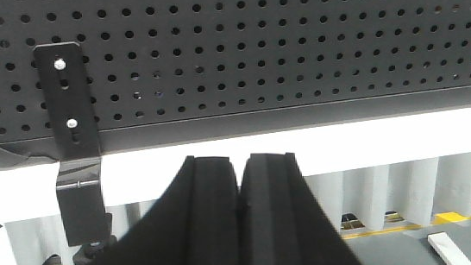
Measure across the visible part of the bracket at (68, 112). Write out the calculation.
Real span ≈ 14.7 cm
Edge pixels: (57, 43), (90, 242)
Span in the image = √((90 - 57)² + (242 - 43)²) = 202 px
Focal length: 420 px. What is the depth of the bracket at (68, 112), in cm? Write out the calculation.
Depth = focal length · real span / span in the image = 420 · 14.7 / 202 = 30.6 cm
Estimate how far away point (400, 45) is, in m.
0.342
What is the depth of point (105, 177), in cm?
31.4
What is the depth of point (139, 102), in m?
0.316
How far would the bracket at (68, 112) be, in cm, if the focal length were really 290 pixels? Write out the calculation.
Depth = focal length · real span / span in the image = 290 · 14.7 / 202 = 21.1 cm
